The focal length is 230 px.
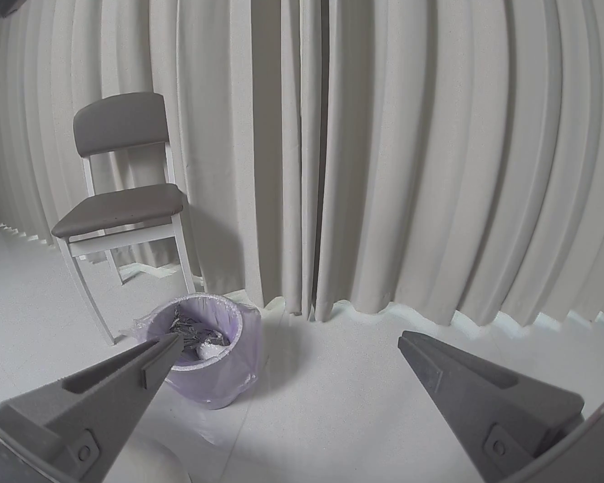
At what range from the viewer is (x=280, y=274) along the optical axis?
847 mm

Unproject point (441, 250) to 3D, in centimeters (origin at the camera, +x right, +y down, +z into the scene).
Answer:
(41.7, 3.2, 65.1)

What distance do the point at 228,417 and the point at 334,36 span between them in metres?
0.930

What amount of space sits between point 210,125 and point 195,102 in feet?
0.266

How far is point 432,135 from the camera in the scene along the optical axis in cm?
53.9

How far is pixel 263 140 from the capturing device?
1.957 ft

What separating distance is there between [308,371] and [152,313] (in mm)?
449

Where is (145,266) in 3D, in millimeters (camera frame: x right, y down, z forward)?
(-754, 134, 1002)

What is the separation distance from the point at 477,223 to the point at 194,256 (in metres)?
0.934

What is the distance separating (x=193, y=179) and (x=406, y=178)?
0.615m

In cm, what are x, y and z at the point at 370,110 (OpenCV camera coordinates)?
(18.3, -33.5, 54.4)

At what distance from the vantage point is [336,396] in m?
0.571

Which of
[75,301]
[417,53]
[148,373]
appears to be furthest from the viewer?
[75,301]

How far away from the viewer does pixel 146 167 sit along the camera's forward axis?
81.9cm

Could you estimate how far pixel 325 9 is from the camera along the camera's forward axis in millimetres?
400

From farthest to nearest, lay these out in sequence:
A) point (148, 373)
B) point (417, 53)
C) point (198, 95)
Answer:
point (198, 95) → point (417, 53) → point (148, 373)

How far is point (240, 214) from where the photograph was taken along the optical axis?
0.754m

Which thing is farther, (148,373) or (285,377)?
(285,377)

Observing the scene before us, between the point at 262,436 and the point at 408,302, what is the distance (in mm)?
626

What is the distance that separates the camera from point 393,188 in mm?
605

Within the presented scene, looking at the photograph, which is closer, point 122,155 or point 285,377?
point 285,377

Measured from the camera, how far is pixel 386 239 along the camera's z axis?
2.229 feet

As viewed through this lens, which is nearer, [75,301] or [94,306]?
[94,306]
